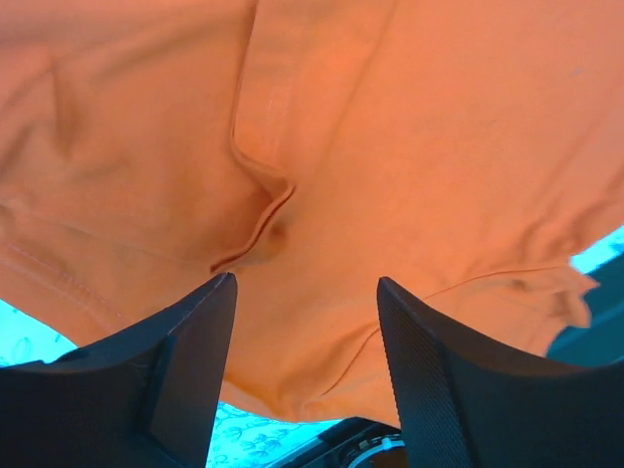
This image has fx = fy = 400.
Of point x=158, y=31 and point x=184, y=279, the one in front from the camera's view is point x=158, y=31.
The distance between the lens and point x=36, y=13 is 14.2 cm.
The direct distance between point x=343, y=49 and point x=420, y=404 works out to 14.3 cm.
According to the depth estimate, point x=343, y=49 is 16.9 cm from the camera.
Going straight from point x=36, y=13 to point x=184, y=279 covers 13.0 cm.
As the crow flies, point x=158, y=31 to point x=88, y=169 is 6.7 cm.
